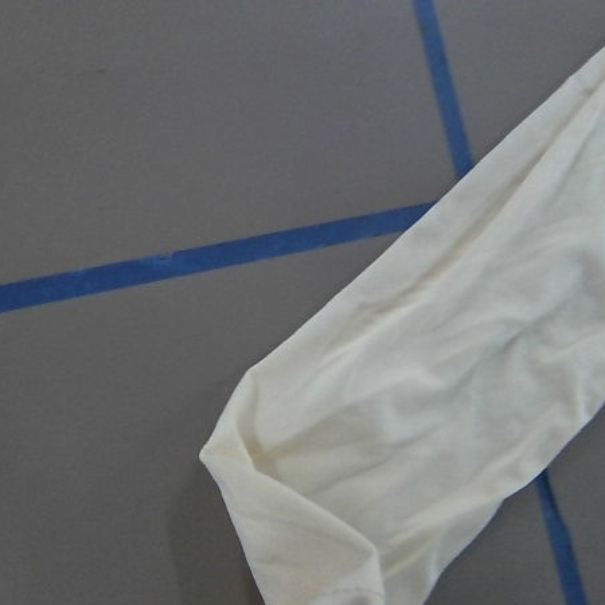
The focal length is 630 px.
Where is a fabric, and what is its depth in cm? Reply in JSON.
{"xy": [369, 447], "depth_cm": 24.5}
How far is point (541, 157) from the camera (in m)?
0.283
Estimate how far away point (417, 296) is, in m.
0.263
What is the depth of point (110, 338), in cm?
23.4
